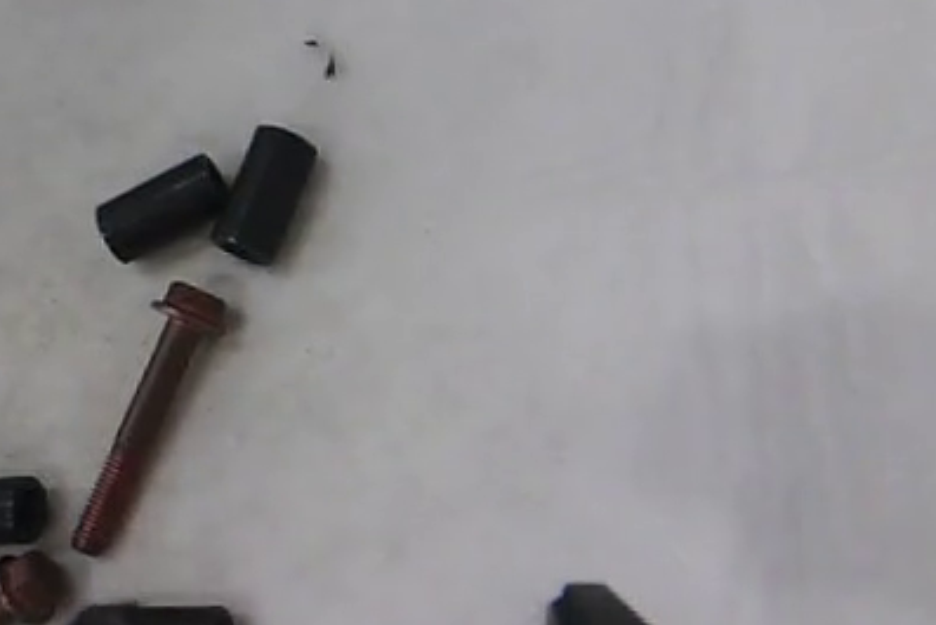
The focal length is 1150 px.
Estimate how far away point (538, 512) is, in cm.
26.8
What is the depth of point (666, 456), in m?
0.26
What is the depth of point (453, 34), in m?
0.30
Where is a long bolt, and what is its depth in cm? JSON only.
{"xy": [144, 413], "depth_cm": 29.7}
